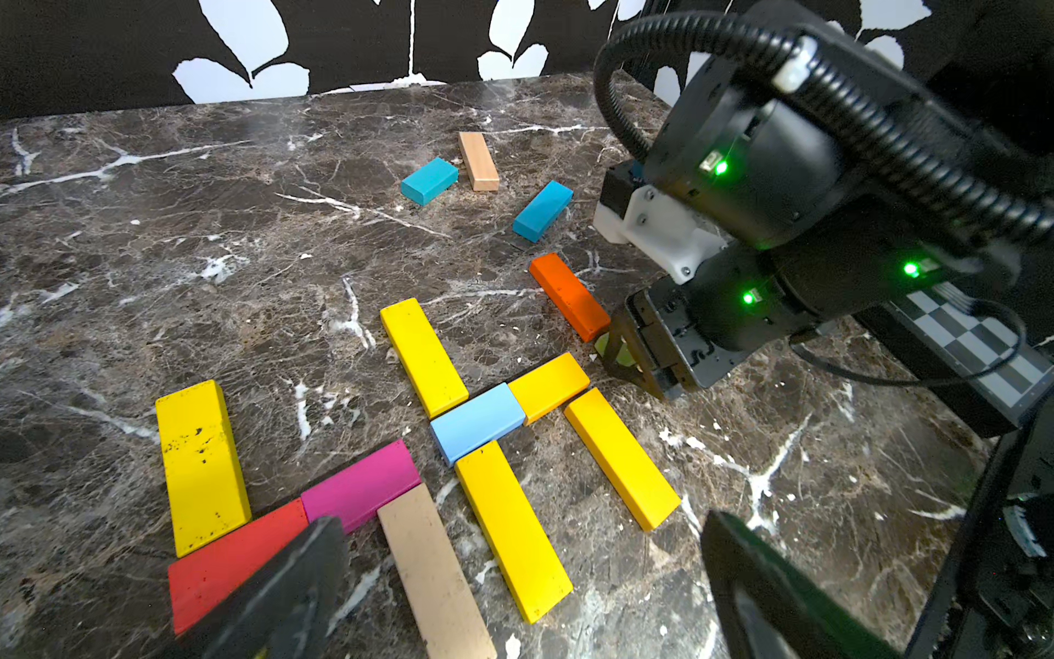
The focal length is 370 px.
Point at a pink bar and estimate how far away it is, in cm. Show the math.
Position in the image: (349, 497)
Endpoints: (348, 467), (375, 514)
Apparent span = √((375 - 348)² + (514 - 467)²) = 54 px
True span ≈ 3.0 cm
Distance = focal length × true span / apparent span = 370 × 3.0 / 54 = 20.6 cm
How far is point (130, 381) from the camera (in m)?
0.236
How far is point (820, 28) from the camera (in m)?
0.116
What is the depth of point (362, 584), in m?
0.202
